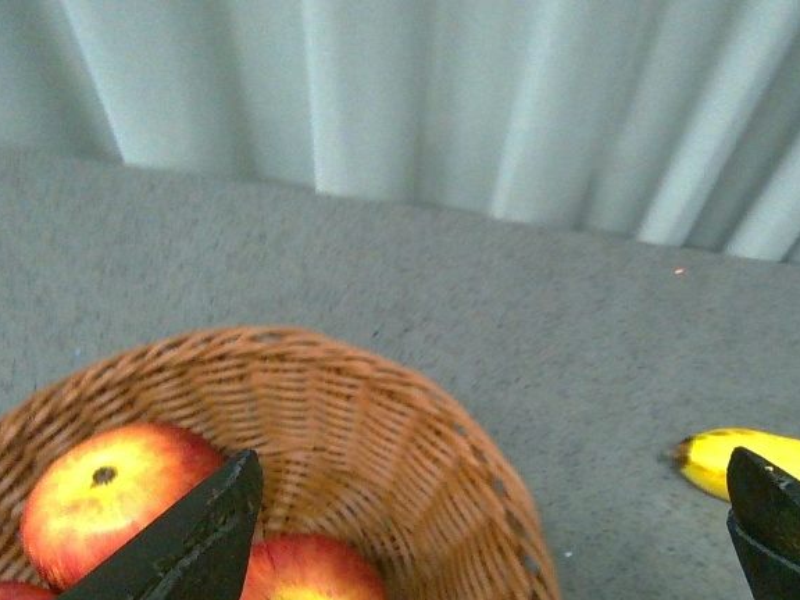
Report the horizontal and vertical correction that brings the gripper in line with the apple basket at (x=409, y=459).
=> left 2.1 cm, down 9.9 cm
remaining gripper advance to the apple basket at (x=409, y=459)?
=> approx. 11.0 cm
